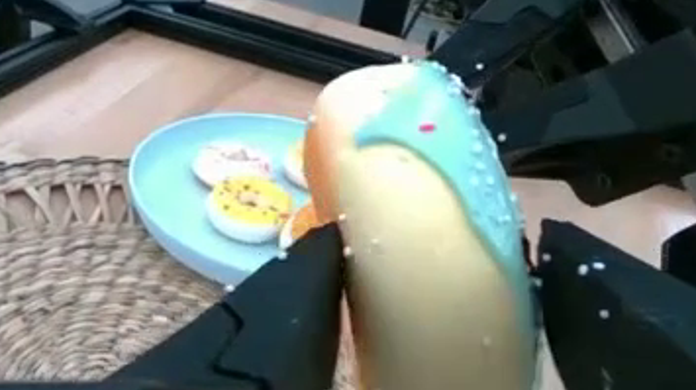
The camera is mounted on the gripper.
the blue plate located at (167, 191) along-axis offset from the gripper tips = 0.23 metres.
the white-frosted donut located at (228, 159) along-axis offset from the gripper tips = 0.27 metres.
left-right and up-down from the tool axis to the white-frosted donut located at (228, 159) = Left: 0.10 metres; down: 0.10 metres.
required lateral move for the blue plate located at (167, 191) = Left.
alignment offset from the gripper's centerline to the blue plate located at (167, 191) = Left: 0.13 metres; down: 0.10 metres.
